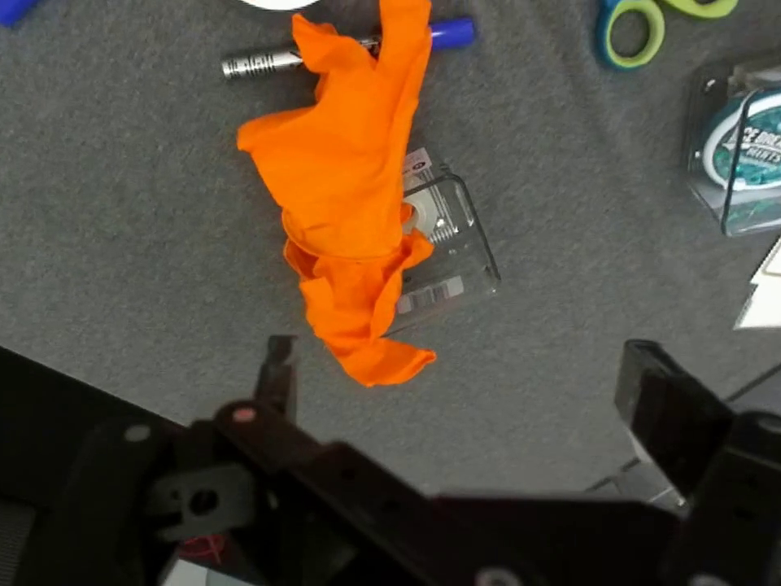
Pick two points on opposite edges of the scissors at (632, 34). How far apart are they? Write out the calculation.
Physical size: about 4.4 cm
Opposite edges: (596, 34), (664, 34)
Apparent size = 664 - 596 = 68 px
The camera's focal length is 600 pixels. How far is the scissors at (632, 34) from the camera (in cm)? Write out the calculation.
Distance from the camera = focal length * physical size / apparent size = 600 * 4.4 / 68 = 38.8 cm
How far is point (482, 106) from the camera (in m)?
0.42
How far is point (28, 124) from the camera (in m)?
0.41
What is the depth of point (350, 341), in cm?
42.0
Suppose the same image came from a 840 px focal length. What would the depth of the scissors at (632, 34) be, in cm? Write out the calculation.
Distance from the camera = focal length * physical size / apparent size = 840 * 4.4 / 68 = 54.4 cm
